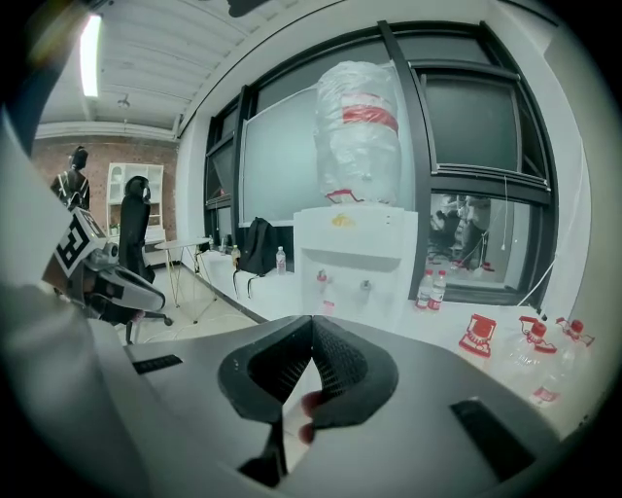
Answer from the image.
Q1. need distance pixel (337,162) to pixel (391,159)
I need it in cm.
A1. roughly 13.4 cm

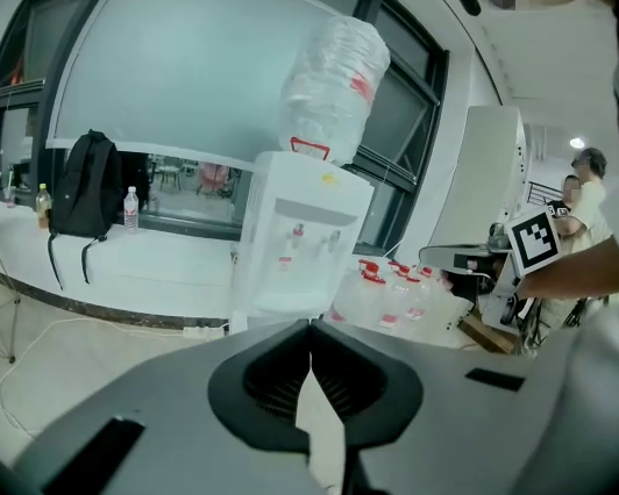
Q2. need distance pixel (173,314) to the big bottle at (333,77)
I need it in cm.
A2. roughly 105.1 cm

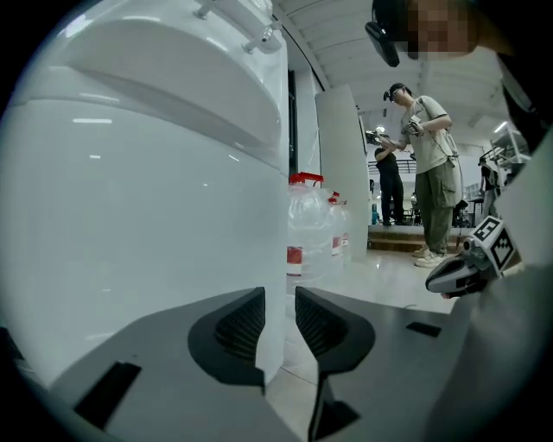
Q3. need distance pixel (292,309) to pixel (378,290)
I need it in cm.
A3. roughly 47.1 cm

